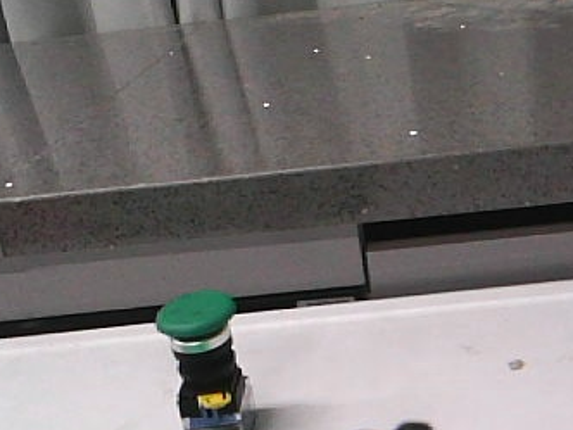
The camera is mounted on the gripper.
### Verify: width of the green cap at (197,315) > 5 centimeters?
No

